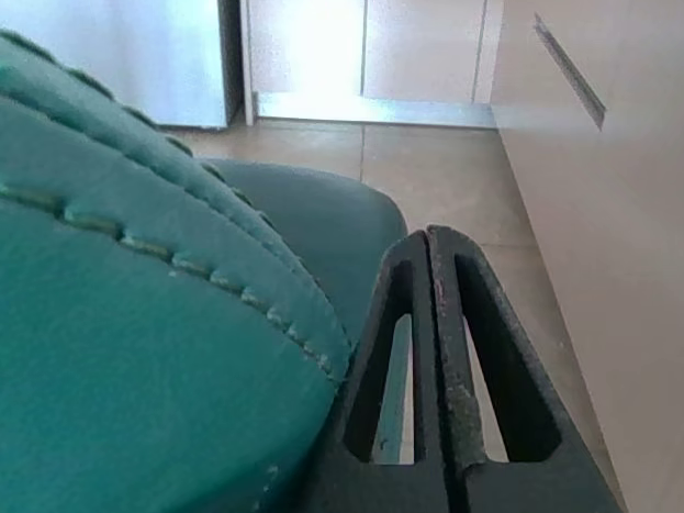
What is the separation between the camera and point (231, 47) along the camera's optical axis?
1.965 metres

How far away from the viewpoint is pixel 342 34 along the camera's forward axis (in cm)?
198.4

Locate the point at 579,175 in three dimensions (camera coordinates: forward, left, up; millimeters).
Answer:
(1197, -409, 139)

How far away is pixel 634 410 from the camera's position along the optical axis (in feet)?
2.869

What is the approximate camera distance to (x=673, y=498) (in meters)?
0.742

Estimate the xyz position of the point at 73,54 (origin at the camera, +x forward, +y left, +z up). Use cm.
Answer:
(196.4, 73.1, 55.2)

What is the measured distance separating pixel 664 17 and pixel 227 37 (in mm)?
1317

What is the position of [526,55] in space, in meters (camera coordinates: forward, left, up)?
(1.629, -0.431, 0.465)

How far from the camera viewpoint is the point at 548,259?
1.371 m

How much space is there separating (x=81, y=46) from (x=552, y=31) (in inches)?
49.59

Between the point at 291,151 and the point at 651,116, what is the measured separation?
4.051ft

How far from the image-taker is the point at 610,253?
1.006 meters

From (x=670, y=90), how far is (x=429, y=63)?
1.234 metres

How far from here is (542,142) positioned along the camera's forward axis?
145.6 cm

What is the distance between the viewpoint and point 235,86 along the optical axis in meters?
2.059

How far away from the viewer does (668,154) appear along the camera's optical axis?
2.736 ft
